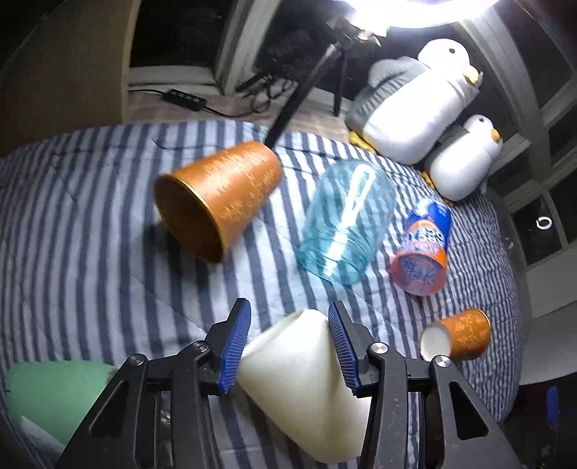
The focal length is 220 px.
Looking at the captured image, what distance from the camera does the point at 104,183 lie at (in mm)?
153

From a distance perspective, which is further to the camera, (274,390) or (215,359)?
(274,390)

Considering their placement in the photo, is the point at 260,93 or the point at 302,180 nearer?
the point at 302,180

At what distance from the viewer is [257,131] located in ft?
0.798

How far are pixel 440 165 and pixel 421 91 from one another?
6.36 inches

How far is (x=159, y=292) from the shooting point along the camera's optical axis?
0.481 feet

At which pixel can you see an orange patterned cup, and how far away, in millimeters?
[220,198], 124 millimeters

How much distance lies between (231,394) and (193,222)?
0.135m

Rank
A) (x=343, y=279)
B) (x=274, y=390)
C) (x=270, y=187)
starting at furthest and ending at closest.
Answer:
(x=343, y=279), (x=270, y=187), (x=274, y=390)

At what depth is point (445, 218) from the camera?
22.7 cm

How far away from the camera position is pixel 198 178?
118mm

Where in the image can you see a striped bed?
(72,252)

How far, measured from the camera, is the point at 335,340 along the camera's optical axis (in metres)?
0.105

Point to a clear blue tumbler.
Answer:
(346, 224)

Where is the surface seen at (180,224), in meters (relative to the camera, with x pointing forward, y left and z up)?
(0.160, 0.085, 0.017)

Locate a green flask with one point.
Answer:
(54, 393)

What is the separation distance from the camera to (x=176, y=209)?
0.153 metres

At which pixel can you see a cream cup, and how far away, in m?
[299, 382], 0.098 m

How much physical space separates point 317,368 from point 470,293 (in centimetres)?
37.4

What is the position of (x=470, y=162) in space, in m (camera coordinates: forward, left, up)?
(0.299, -0.350, 0.161)

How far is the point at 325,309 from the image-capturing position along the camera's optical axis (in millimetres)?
192

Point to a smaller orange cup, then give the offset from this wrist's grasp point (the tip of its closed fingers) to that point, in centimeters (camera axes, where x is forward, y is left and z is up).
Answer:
(458, 333), offset (4.7, -18.6, -6.1)

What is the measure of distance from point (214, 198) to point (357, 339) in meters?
0.104
